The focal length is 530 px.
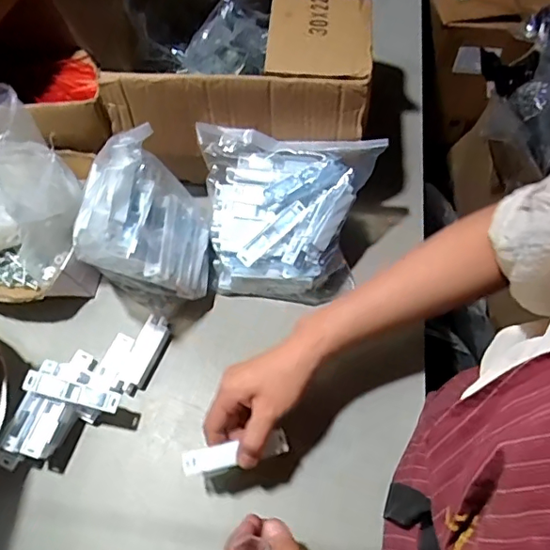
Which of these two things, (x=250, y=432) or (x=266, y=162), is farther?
(x=266, y=162)

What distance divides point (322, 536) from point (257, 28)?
568 mm

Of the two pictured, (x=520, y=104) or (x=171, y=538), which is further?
(x=520, y=104)

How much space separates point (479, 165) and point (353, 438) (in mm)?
618

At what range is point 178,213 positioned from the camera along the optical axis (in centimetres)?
59.0

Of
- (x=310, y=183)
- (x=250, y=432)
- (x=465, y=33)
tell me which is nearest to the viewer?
(x=250, y=432)

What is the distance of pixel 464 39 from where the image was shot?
1.03m

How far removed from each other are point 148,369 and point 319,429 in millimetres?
221

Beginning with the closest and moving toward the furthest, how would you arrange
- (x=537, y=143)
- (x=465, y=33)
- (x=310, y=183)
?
(x=310, y=183) → (x=537, y=143) → (x=465, y=33)

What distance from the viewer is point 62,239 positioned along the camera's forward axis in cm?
63.7

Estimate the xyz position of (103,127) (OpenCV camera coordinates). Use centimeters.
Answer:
(-21.2, -18.3, 65.0)

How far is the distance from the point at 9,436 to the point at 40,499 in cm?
7.8

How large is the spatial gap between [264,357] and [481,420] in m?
0.23

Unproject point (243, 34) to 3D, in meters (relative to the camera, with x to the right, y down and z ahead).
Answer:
(-0.037, -0.279, 0.609)

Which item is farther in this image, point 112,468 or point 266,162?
point 266,162

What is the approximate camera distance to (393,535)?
17.27 inches

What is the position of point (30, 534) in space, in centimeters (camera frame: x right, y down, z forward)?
(-24.6, 26.1, 53.3)

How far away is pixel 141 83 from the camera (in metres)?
0.55

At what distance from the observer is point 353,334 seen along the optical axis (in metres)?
0.49

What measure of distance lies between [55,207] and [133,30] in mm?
230

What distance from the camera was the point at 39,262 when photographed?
62.5 cm

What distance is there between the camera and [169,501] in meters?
0.54

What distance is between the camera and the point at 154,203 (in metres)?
0.59
